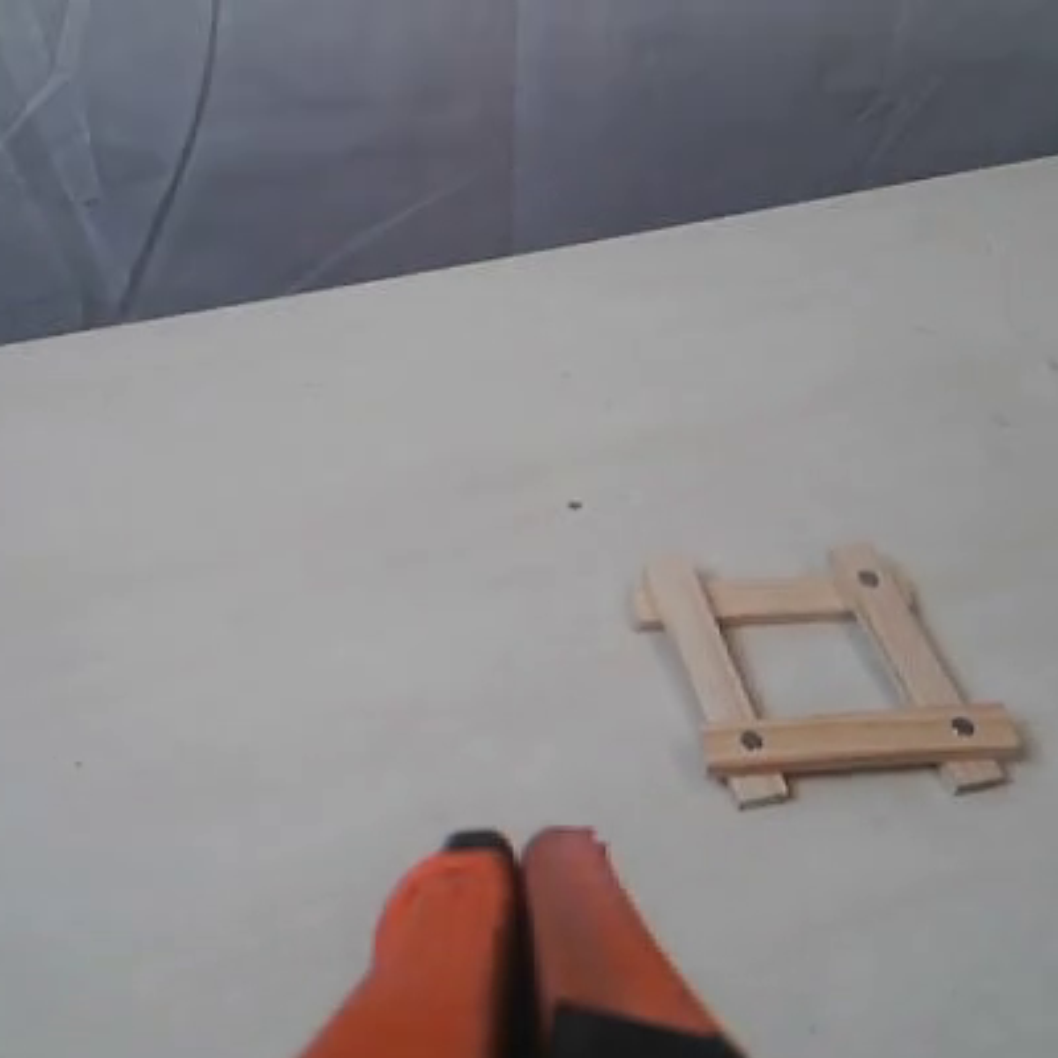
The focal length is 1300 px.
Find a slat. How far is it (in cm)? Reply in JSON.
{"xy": [950, 733], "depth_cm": 45.3}
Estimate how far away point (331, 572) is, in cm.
51.9
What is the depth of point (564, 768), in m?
0.454
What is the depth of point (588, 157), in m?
0.824
